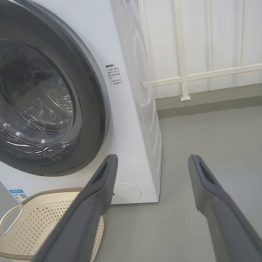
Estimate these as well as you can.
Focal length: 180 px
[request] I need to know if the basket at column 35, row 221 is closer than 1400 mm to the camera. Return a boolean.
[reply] true
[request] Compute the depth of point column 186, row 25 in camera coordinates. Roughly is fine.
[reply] Approximately 107 cm.
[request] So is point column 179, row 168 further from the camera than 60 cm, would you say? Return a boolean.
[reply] true
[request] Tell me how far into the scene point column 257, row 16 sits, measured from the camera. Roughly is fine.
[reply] Somewhere near 99 cm.
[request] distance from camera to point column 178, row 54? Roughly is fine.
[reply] Approximately 111 cm.
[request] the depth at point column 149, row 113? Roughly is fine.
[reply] 63 cm.
